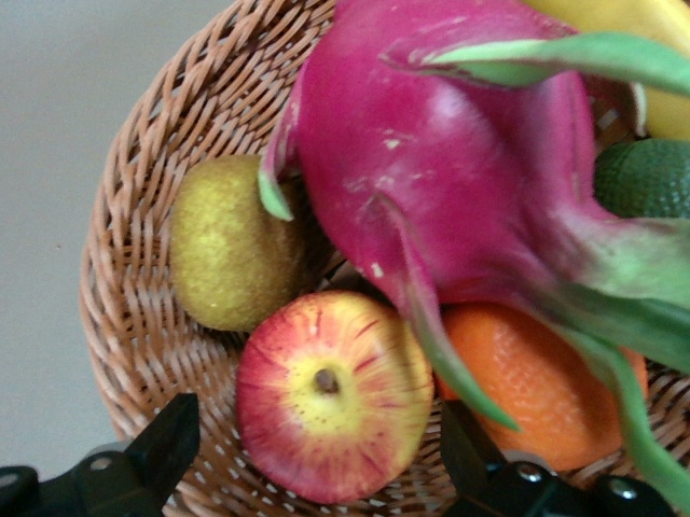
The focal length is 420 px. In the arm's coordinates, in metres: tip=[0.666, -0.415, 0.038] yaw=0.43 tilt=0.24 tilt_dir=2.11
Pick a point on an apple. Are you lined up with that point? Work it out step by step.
Apple: pixel (332, 393)
Going straight down, the gripper lands at: (322, 420)
Offset right in the image ~ 0.005 m
Offset up in the image ~ 0.014 m
Image right, in the arm's axes = (cos(yaw), sin(yaw)) = (cos(0.43), sin(0.43)) = (0.909, 0.417)
Image up, in the arm's axes = (-sin(yaw), cos(yaw)) = (-0.417, 0.909)
Move = offset right * image right + offset up * image up = 0.005 * (0.909, 0.417) + 0.014 * (-0.417, 0.909) = (-0.001, 0.015) m
Target = tip + move = (0.666, -0.415) + (-0.001, 0.015) = (0.665, -0.400) m
Length of the move = sqrt((-0.001)**2 + 0.015**2) = 0.015 m
Lined up (within 0.02 m)? 0.015 < 0.02, so yes
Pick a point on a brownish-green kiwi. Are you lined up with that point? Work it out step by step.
Brownish-green kiwi: pixel (232, 260)
Going straight down, the gripper lands at: (322, 420)
Offset right in the image ~ -0.028 m
Offset up in the image ~ 0.060 m
Image right, in the arm's axes = (cos(yaw), sin(yaw)) = (cos(0.43), sin(0.43)) = (0.909, 0.417)
Image up, in the arm's axes = (-sin(yaw), cos(yaw)) = (-0.417, 0.909)
Move = offset right * image right + offset up * image up = -0.028 * (0.909, 0.417) + 0.060 * (-0.417, 0.909) = (-0.050, 0.043) m
Target = tip + move = (0.666, -0.415) + (-0.050, 0.043) = (0.616, -0.372) m
Length of the move = sqrt((-0.050)**2 + 0.043**2) = 0.066 m
Lined up (within 0.02 m)? 0.066 >= 0.02, so no
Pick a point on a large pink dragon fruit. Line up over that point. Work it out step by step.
Large pink dragon fruit: pixel (431, 183)
Going straight down, the gripper lands at: (322, 420)
Offset right in the image ~ 0.036 m
Offset up in the image ~ 0.075 m
Image right, in the arm's axes = (cos(yaw), sin(yaw)) = (cos(0.43), sin(0.43)) = (0.909, 0.417)
Image up, in the arm's axes = (-sin(yaw), cos(yaw)) = (-0.417, 0.909)
Move = offset right * image right + offset up * image up = 0.036 * (0.909, 0.417) + 0.075 * (-0.417, 0.909) = (0.001, 0.083) m
Target = tip + move = (0.666, -0.415) + (0.001, 0.083) = (0.667, -0.332) m
Length of the move = sqrt(0.001**2 + 0.083**2) = 0.083 m
Lined up already (within 0.02 m)? 0.083 >= 0.02, so no
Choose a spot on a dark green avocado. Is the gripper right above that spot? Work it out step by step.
Dark green avocado: pixel (647, 178)
Going straight down, the gripper lands at: (322, 420)
Offset right in the image ~ 0.118 m
Offset up in the image ~ 0.088 m
Image right, in the arm's axes = (cos(yaw), sin(yaw)) = (cos(0.43), sin(0.43)) = (0.909, 0.417)
Image up, in the arm's axes = (-sin(yaw), cos(yaw)) = (-0.417, 0.909)
Move = offset right * image right + offset up * image up = 0.118 * (0.909, 0.417) + 0.088 * (-0.417, 0.909) = (0.071, 0.129) m
Target = tip + move = (0.666, -0.415) + (0.071, 0.129) = (0.737, -0.286) m
Length of the move = sqrt(0.071**2 + 0.129**2) = 0.147 m
Lined up (within 0.02 m)? 0.147 >= 0.02, so no
